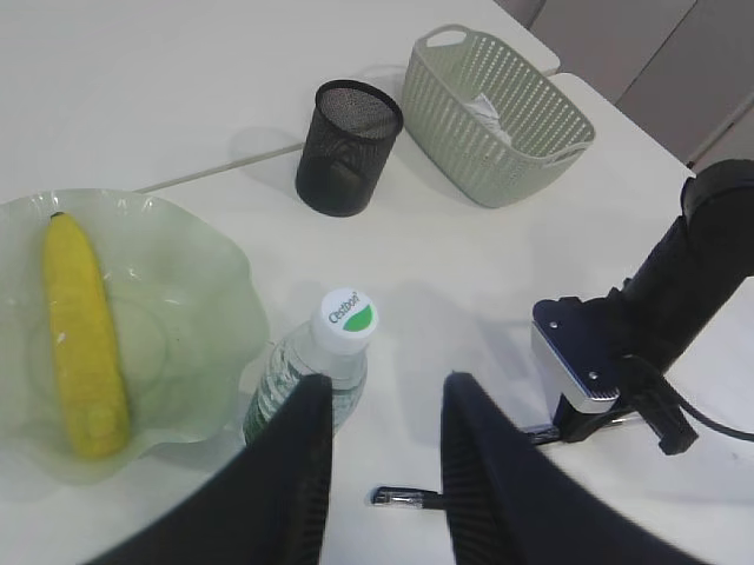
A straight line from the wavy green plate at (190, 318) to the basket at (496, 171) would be 346 millimeters long.
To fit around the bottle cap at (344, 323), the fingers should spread 29 millimeters.
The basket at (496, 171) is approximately 215 millimeters in width.
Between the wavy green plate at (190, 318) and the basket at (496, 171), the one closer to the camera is the wavy green plate.
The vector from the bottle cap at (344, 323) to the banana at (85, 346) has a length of 198 millimeters.
